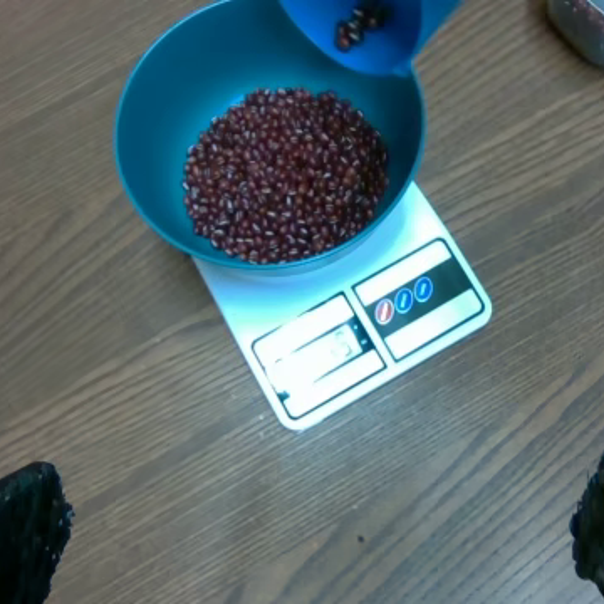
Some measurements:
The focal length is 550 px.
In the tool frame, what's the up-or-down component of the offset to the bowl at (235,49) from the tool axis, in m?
up: 0.066
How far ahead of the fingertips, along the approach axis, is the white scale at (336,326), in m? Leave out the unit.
0.231
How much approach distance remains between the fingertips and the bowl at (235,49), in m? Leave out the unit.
0.299
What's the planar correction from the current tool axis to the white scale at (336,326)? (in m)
right: 0.002; down: 0.091
